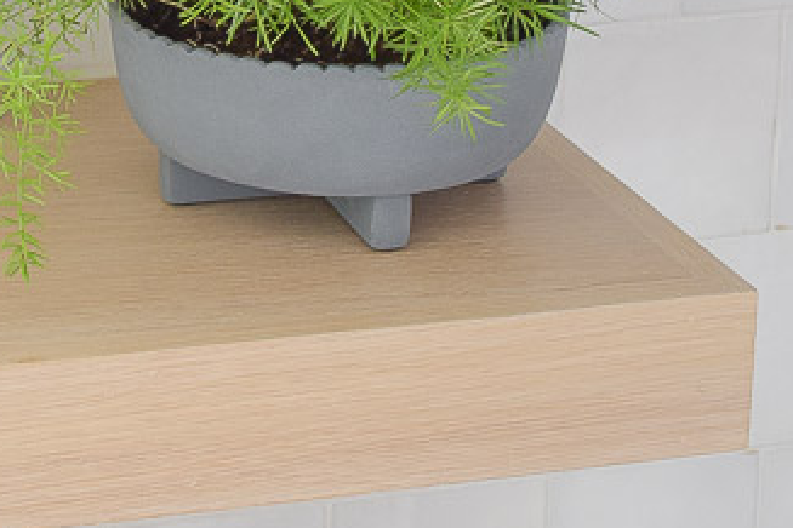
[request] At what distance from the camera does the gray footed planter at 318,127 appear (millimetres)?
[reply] 1511 millimetres
